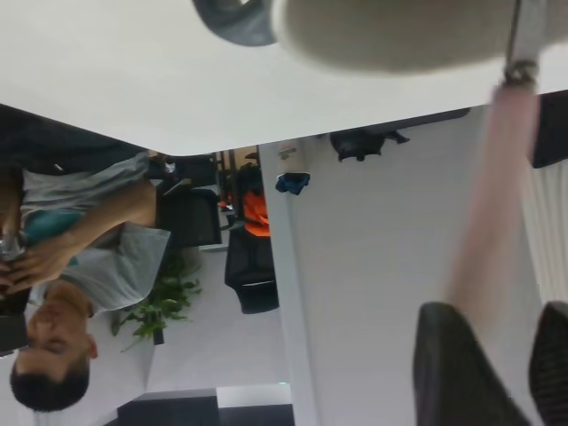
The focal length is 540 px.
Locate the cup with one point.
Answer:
[399, 36]

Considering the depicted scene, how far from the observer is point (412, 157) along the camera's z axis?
1487 mm

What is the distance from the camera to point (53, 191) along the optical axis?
56.22 inches

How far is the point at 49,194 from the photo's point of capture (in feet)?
4.685

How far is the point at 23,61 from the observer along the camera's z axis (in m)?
0.327

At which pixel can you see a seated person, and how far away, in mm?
[72,267], 1497 mm

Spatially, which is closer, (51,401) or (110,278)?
(51,401)

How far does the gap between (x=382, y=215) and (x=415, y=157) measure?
18.1cm

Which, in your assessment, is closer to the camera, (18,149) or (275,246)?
(18,149)

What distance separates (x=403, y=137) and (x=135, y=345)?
3.361 metres

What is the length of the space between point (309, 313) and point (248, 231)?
199.0cm

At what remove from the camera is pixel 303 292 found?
1584 mm

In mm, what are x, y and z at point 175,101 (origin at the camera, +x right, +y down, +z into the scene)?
(-92, -95, 437)

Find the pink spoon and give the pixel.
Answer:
(496, 204)

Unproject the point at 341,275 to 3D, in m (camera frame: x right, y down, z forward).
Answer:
(0.146, 0.160, 1.548)

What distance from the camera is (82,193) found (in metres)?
1.456

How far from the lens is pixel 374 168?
59.74 inches

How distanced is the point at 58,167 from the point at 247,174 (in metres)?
2.062

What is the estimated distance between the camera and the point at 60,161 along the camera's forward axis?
4.504 ft
